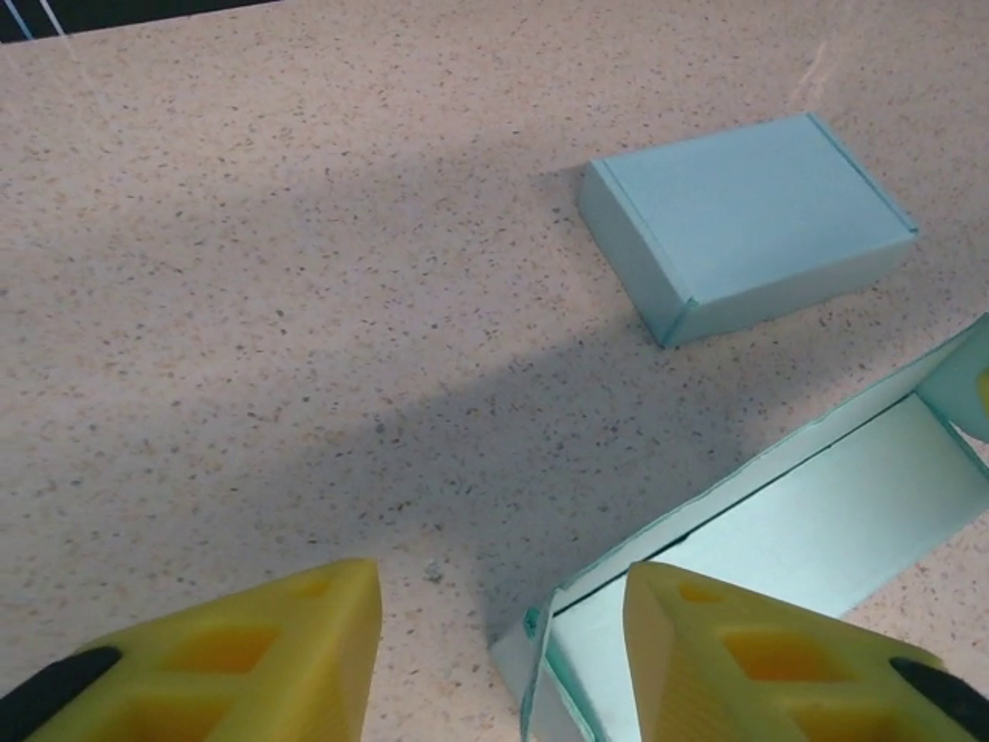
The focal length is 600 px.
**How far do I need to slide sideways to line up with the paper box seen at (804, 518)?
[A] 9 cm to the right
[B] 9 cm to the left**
[A]

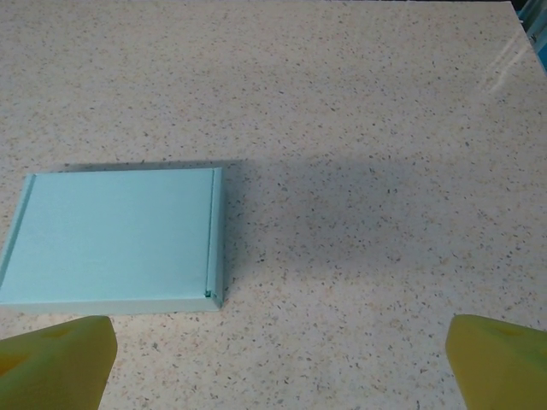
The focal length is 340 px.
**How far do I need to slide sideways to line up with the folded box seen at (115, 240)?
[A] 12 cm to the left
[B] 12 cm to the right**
[A]

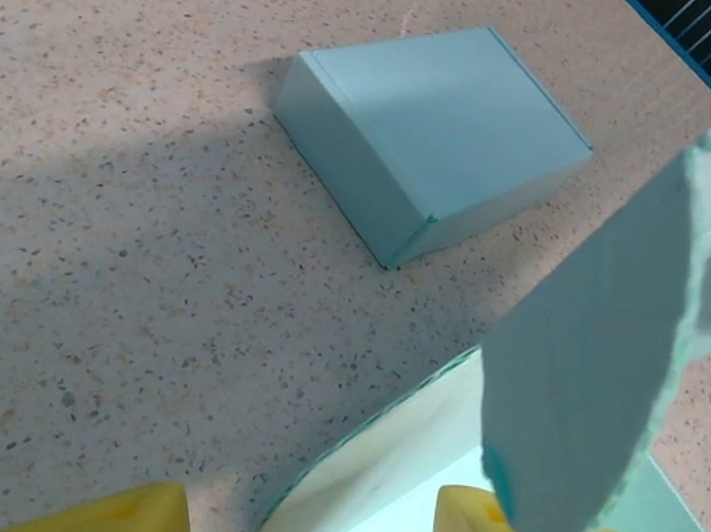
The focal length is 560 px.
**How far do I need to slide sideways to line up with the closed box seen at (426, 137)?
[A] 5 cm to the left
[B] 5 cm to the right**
[B]

